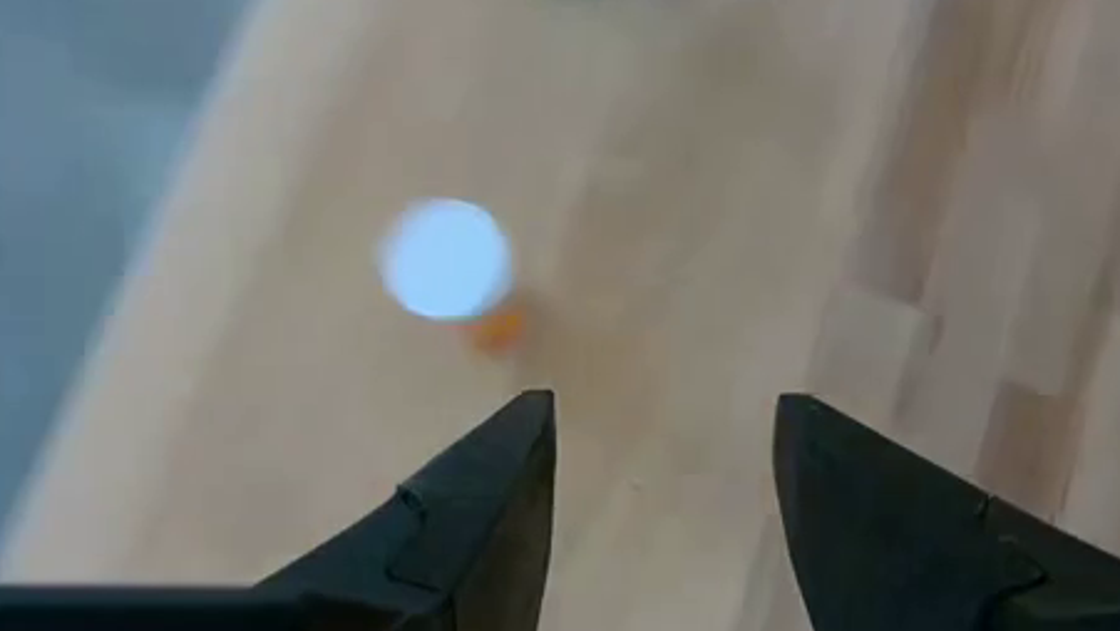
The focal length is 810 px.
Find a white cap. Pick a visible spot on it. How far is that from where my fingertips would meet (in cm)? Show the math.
Where the fingertips would meet: pixel (680, 433), depth ≈ 11.0 cm
White cap: pixel (443, 252), depth ≈ 17.2 cm
Forward = object depth - fingertip depth = 17.2 - 11.0 = 6.2 cm
Right of the fingertips ≈ -4.5 cm
Down from the fingertips ≈ -2.8 cm
Total distance = sqrt(forward^2 + right^2 + down^2) = sqrt(6.2^2 + (-4.5)^2 + (-2.8)^2) = 8.2 cm
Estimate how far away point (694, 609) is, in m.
0.221
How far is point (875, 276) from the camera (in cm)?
38.3
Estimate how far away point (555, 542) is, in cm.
22.4
